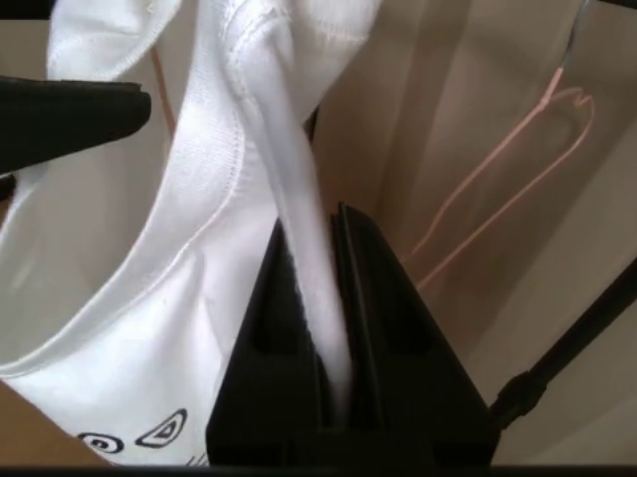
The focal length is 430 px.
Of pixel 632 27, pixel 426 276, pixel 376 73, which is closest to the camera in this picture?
pixel 632 27

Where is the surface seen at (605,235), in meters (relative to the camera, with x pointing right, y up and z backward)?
(0.378, 0.004, -0.578)

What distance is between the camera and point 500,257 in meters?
0.690

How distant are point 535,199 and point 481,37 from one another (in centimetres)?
23.3

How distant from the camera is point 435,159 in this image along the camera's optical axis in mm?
644

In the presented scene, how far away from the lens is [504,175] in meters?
0.616

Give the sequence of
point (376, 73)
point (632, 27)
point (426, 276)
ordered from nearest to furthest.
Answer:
point (632, 27) < point (376, 73) < point (426, 276)

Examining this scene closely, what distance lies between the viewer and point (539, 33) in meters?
0.489

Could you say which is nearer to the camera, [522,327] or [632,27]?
[632,27]

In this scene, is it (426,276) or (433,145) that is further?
(426,276)

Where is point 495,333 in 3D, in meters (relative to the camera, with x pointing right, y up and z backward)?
(0.308, -0.166, -0.758)

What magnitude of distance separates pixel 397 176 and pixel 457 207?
0.108 m

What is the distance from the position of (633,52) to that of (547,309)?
15.31 inches

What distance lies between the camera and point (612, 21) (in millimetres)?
446

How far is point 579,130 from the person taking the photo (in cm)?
52.5

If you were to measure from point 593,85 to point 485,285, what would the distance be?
13.92 inches

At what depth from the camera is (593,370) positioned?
2.344 feet

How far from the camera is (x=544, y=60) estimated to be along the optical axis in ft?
1.649

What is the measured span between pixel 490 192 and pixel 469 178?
0.037m

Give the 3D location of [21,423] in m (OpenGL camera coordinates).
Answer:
(-0.810, -0.507, -1.093)

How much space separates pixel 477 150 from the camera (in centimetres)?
61.6

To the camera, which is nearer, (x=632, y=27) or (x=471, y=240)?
(x=632, y=27)

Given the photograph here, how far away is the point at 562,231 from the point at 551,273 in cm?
7.9
